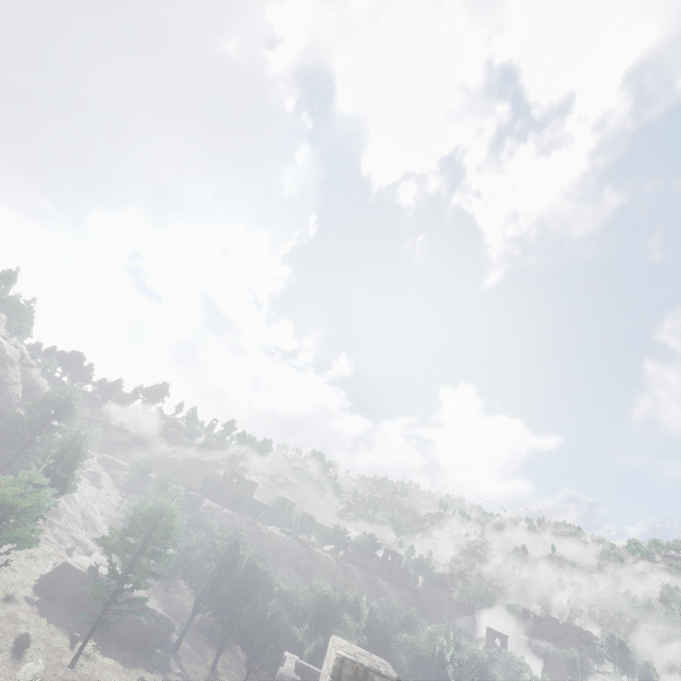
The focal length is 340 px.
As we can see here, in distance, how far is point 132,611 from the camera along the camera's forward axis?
80.6 feet

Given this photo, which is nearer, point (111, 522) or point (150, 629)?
point (150, 629)

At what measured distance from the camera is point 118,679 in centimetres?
2470

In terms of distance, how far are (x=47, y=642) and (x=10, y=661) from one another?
3463 millimetres

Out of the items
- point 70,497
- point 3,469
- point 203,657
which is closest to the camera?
point 3,469

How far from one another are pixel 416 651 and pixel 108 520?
5384cm

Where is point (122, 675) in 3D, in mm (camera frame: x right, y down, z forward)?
(-16456, 25307, 25750)

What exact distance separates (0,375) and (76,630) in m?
32.5

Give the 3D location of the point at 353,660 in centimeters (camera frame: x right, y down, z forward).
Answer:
(24, 580, 618)

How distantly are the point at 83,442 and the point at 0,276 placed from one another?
5423 centimetres

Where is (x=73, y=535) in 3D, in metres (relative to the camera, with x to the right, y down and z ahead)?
(-32.29, 23.65, 41.25)

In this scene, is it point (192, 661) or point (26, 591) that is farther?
point (192, 661)

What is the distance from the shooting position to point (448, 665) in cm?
4859

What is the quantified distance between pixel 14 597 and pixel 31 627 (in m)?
3.59

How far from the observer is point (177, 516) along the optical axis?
27.9m

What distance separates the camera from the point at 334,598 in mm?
39094

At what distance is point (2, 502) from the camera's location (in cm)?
1938

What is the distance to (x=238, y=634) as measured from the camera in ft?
114

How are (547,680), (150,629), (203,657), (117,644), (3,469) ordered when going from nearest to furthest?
1. (117,644)
2. (150,629)
3. (3,469)
4. (203,657)
5. (547,680)

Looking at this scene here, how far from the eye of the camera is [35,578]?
96.0ft

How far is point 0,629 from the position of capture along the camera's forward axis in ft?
72.0

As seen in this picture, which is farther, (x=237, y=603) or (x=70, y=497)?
(x=70, y=497)

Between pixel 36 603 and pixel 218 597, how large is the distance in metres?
15.8
